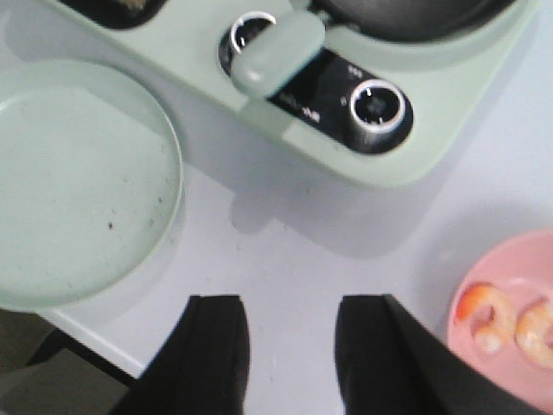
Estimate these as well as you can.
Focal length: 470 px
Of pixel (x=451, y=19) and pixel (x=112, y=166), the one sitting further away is pixel (x=112, y=166).
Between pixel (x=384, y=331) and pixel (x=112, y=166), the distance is 297 mm.
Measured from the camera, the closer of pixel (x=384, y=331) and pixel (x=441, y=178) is pixel (x=384, y=331).
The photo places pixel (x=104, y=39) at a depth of 321 mm.
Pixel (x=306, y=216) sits 343 mm from the camera.
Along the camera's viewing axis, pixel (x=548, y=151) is 347 mm out.
